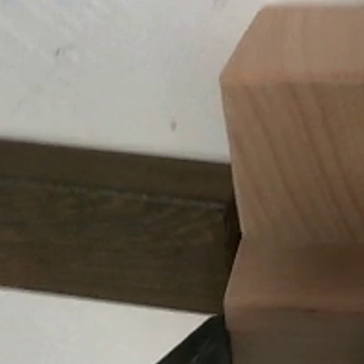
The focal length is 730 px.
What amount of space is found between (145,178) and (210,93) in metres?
0.021

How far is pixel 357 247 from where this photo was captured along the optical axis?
0.123 meters

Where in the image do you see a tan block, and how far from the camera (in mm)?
[307, 324], 120 mm

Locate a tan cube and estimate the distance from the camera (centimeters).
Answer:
(331, 117), 10.5 centimeters

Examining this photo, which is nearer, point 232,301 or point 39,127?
point 232,301

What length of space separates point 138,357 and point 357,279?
0.278 feet

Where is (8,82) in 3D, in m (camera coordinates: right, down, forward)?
(-0.033, -0.019, 0.155)

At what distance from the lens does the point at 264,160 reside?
0.369 feet

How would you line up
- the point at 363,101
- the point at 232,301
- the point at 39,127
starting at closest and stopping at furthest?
the point at 363,101 → the point at 232,301 → the point at 39,127

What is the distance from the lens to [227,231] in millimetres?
141

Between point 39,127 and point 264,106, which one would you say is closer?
point 264,106

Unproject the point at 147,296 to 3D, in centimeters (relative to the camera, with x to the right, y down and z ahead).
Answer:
(-0.7, 2.4, 15.5)

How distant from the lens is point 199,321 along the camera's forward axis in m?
0.176

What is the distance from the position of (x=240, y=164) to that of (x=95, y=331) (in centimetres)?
8.9

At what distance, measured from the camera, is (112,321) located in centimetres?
18.4

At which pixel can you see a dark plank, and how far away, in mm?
(89, 220), 150 mm

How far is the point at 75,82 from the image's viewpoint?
150mm

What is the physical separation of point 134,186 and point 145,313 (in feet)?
0.148

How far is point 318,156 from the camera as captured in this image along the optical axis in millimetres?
109

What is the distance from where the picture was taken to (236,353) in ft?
0.426
